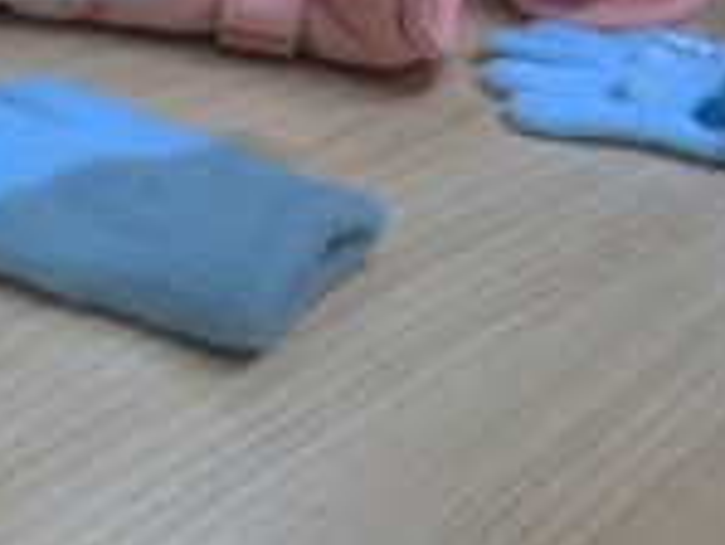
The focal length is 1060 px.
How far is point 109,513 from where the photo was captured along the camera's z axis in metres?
0.16

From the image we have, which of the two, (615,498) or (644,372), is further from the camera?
(644,372)

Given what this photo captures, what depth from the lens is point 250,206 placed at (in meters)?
0.21

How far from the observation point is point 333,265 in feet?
0.73

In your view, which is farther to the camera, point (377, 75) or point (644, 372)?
point (377, 75)

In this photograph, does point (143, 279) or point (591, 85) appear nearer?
point (143, 279)

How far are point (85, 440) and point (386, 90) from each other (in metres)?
0.17

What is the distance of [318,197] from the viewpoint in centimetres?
22.2

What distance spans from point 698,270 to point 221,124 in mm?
118

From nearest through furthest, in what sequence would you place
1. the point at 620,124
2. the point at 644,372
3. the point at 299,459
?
the point at 299,459, the point at 644,372, the point at 620,124

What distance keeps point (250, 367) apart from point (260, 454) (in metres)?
0.02

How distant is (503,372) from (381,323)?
0.082 feet

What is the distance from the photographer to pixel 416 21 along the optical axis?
29.6 cm

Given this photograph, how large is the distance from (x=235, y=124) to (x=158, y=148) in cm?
4.0

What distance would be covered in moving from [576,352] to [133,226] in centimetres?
9.2

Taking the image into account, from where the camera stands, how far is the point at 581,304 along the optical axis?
0.24 metres

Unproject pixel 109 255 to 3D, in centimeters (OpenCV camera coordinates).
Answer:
(-4.8, -0.3, 19.8)

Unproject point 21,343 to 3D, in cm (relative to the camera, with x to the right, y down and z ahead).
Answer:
(-6.3, 1.3, 18.8)

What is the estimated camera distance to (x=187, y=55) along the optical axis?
305mm

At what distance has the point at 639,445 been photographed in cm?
20.1

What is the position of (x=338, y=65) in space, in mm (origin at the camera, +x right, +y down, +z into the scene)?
(-8, -59, 316)

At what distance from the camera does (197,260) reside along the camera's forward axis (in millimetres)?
198

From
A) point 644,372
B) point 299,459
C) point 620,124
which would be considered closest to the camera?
point 299,459
